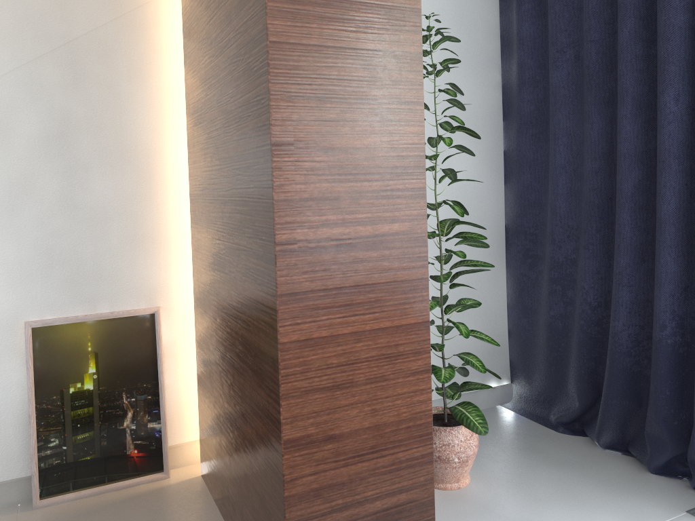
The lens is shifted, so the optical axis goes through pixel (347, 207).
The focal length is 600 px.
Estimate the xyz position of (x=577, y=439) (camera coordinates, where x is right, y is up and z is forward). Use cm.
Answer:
(104, -105, 270)

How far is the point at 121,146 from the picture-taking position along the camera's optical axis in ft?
7.98

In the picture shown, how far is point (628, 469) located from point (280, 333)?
68.6 inches

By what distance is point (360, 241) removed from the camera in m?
1.60

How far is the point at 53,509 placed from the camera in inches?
88.3

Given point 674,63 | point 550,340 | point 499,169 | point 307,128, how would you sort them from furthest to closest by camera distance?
point 499,169
point 550,340
point 674,63
point 307,128

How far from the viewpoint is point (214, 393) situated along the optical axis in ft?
7.15

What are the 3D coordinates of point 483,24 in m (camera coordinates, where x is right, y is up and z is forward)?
(0.70, 0.93, 3.06)

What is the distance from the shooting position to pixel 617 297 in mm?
2474

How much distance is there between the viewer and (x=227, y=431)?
204 centimetres

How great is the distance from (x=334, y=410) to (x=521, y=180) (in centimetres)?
181

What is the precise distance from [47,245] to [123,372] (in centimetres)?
59

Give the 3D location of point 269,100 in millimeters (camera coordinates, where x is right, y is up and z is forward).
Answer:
(-193, 264, 1487)

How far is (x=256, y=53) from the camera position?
61.6 inches

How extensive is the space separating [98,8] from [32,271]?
106cm

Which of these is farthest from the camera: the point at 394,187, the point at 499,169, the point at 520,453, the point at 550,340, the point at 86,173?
the point at 499,169

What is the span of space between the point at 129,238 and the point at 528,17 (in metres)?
2.10

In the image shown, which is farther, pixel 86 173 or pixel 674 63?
pixel 86 173

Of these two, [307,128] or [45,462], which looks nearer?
[307,128]

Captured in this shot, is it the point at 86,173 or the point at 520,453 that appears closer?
the point at 86,173

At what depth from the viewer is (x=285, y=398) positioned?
1.52 m

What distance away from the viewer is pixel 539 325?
297 centimetres

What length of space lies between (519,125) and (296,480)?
2070mm
